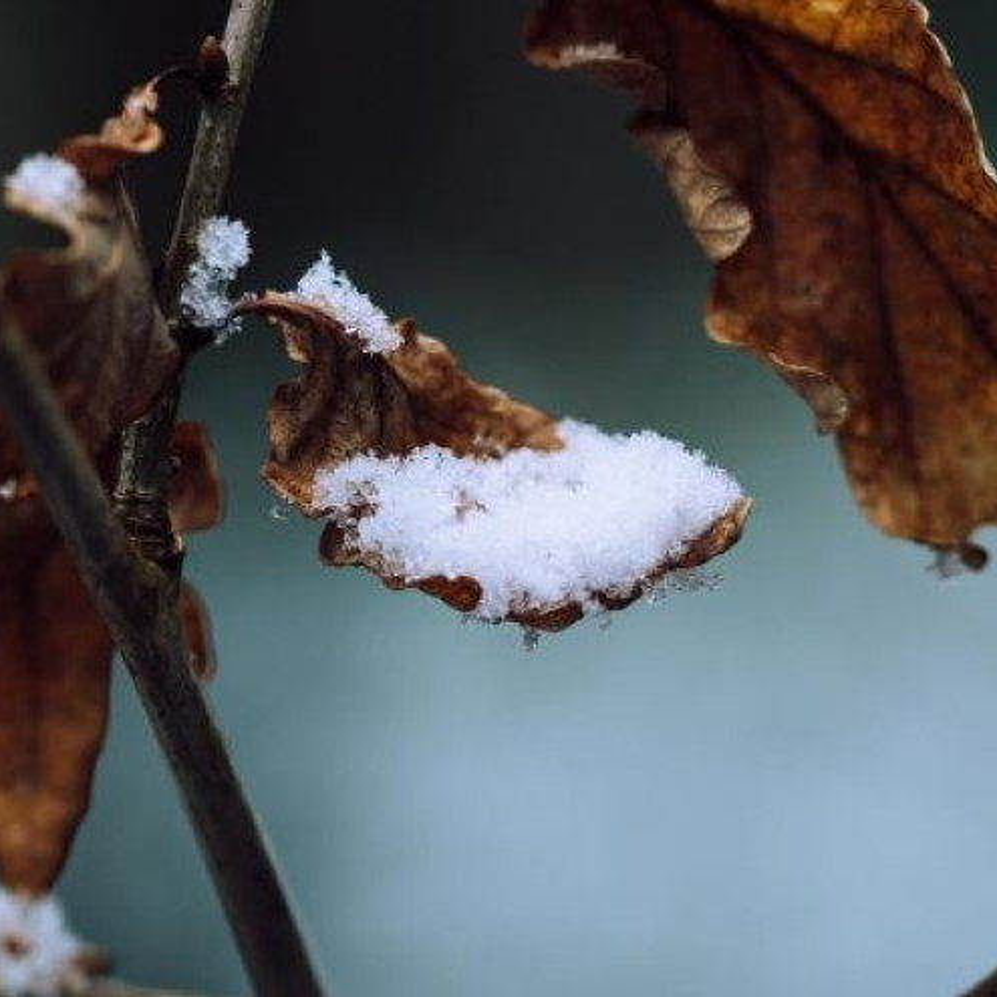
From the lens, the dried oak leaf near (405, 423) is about 25.1 centimeters away.
